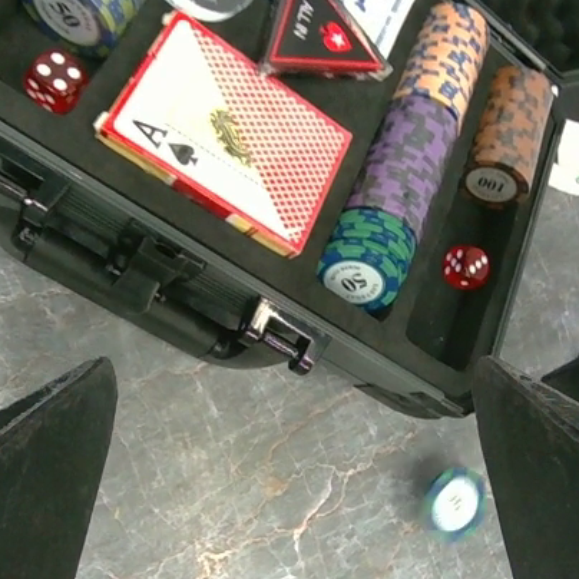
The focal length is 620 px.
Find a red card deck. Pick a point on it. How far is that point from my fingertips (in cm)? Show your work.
Where the fingertips would meet: pixel (294, 375), depth ≈ 14.9 cm
Red card deck: pixel (209, 123), depth ≈ 24.5 cm
Forward = object depth - fingertip depth = 24.5 - 14.9 = 9.6 cm
Right of the fingertips ≈ -3.5 cm
Down from the fingertips ≈ -8.7 cm
Straight-line distance = sqrt(forward^2 + right^2 + down^2) = sqrt(9.6^2 + (-3.5)^2 + (-8.7)^2) = 13.4 cm
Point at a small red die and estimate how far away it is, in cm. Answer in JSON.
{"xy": [53, 83], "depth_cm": 23.3}
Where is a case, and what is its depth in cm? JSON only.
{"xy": [83, 217], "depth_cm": 24.5}
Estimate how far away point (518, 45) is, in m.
0.354
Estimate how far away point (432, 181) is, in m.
0.284
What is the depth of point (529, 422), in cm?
11.3
